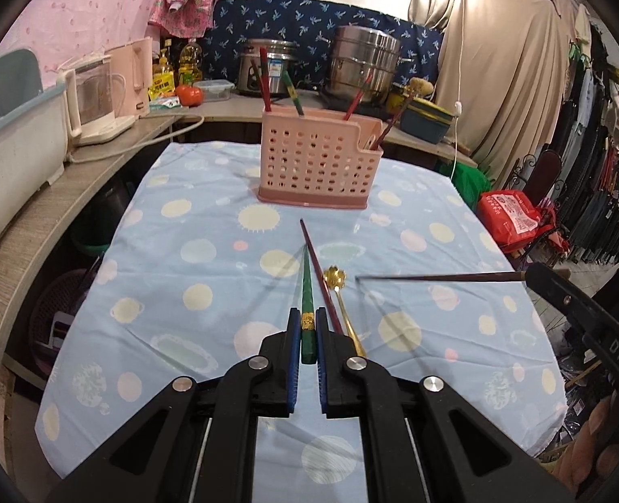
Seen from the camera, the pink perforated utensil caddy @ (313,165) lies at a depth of 35.2 centimetres.
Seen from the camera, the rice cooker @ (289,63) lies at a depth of 78.9 centimetres.
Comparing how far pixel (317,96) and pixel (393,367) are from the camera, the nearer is pixel (393,367).
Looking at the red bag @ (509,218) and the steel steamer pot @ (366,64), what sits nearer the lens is the steel steamer pot.
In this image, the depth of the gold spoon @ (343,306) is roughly 27.1 centimetres.
